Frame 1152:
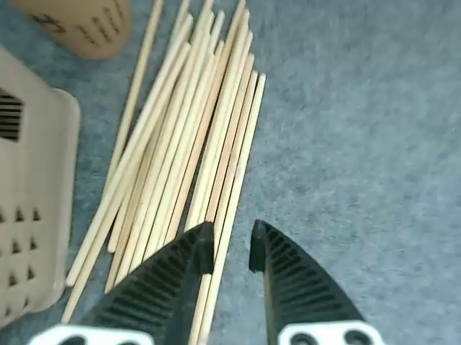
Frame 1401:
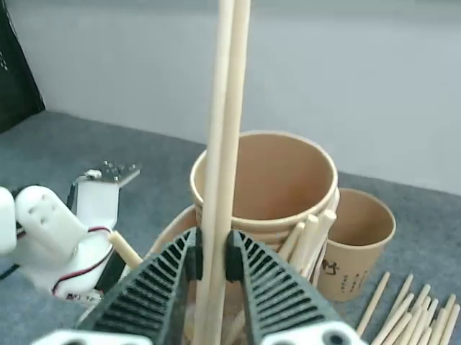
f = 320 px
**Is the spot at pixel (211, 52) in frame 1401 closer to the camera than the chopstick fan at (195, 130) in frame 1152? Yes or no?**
no

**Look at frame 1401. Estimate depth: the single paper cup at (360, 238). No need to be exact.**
around 32 centimetres

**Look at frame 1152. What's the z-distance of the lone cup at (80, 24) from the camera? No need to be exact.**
around 19 centimetres

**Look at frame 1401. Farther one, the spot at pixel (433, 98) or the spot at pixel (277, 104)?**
the spot at pixel (277, 104)

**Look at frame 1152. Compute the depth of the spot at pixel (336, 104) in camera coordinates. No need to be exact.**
around 24 centimetres

